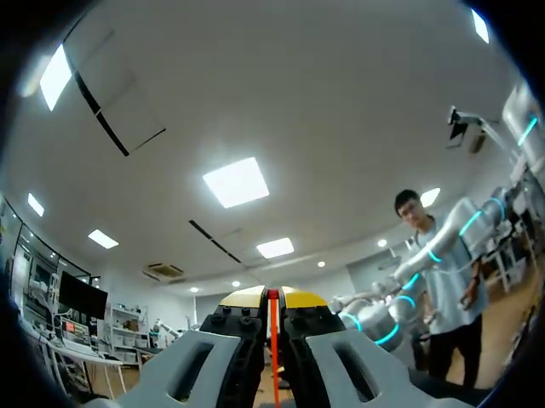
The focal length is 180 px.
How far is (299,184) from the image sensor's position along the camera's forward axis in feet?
7.232

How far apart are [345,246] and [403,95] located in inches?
132.78

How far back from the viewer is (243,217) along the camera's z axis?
98.74 inches

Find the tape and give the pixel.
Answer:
[274, 341]

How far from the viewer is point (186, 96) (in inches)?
43.20

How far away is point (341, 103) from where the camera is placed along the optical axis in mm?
1394

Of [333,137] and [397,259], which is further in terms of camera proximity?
[397,259]

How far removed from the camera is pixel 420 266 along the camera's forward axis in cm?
56.6

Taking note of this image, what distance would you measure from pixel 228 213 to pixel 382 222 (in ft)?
10.656

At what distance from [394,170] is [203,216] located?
2882 millimetres

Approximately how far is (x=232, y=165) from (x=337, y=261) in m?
4.046

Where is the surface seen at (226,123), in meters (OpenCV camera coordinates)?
(-0.434, -0.758, 1.401)

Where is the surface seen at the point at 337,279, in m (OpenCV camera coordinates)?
(1.804, 2.042, 4.880)

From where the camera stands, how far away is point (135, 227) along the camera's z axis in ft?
7.175

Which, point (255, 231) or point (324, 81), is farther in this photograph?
point (255, 231)

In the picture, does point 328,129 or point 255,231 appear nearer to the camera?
point 328,129

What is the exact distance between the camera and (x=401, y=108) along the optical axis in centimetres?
143.0

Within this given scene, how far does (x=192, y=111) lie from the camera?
122.4 cm
